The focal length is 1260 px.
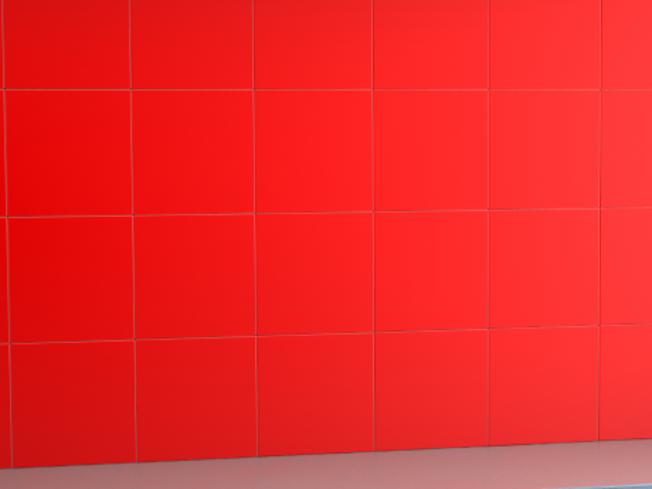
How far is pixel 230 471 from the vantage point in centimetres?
486

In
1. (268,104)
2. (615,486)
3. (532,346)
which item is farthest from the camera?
(532,346)

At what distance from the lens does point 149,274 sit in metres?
5.00

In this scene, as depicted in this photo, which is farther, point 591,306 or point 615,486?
point 591,306

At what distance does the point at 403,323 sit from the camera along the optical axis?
5.30 metres

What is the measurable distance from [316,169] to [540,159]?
97 cm

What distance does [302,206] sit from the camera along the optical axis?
5.17 m

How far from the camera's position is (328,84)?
5182 mm

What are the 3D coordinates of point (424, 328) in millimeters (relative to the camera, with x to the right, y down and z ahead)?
(406, 350, 5328)

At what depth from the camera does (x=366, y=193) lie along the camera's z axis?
17.2 feet

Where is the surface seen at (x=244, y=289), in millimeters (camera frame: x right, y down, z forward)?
(-331, 184, 5107)

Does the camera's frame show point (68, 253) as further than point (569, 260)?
No

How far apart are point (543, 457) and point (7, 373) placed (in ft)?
7.16

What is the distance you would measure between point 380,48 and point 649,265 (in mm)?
1507

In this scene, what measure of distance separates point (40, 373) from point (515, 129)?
2.22m

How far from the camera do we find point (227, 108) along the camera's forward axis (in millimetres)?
5068

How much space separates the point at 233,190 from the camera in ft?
16.7

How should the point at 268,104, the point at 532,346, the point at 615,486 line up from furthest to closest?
the point at 532,346
the point at 268,104
the point at 615,486

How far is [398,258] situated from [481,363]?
22.7 inches

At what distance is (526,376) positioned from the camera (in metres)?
5.46

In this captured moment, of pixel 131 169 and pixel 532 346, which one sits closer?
pixel 131 169

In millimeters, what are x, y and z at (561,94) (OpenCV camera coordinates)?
(981, -629, 5471)

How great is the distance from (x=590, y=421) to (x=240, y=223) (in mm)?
1757
